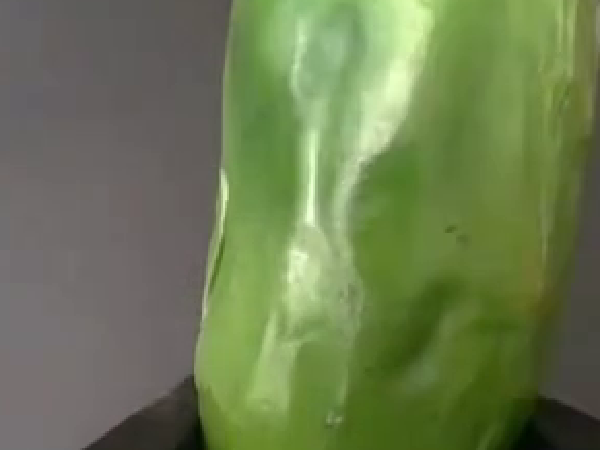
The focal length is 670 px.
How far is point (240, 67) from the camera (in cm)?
7.5
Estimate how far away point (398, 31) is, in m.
0.07
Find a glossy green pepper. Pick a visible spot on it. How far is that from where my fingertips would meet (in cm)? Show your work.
Where the fingertips would meet: at (341, 414), depth ≈ 11.0 cm
Glossy green pepper: at (413, 62), depth ≈ 6.4 cm
Forward = object depth - fingertip depth = 6.4 - 11.0 = -4.6 cm
Right of the fingertips ≈ 0.3 cm
Down from the fingertips ≈ -4.2 cm
Distance = sqrt(forward^2 + right^2 + down^2) = sqrt((-4.6)^2 + 0.3^2 + (-4.2)^2) = 6.2 cm
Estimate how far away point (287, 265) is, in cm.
6.9
